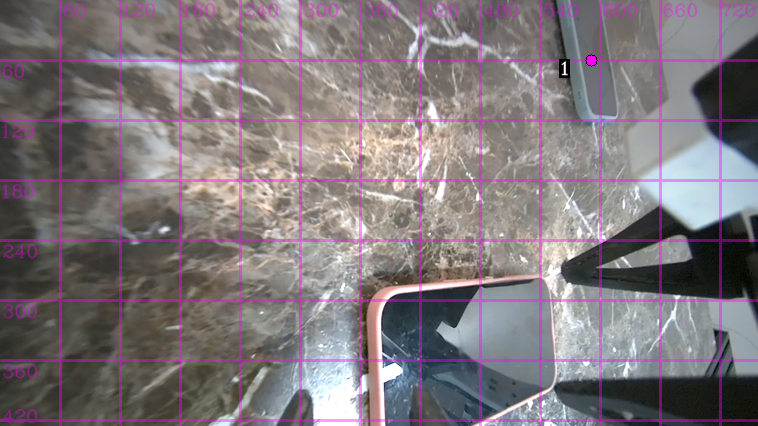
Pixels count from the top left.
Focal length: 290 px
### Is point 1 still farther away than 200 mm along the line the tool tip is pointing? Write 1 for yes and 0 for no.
1

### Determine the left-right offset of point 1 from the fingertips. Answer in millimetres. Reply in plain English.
The lateral offset of point 1 from the gripper fingertips is 226 mm right.

